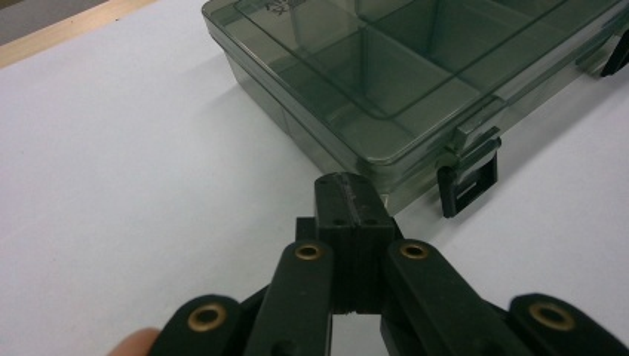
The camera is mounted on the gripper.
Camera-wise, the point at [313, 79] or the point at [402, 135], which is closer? point at [402, 135]
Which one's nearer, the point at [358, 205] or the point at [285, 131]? point at [358, 205]
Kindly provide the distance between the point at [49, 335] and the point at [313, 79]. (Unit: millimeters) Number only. 143
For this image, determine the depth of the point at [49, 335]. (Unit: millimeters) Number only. 124
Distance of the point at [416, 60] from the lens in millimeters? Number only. 127
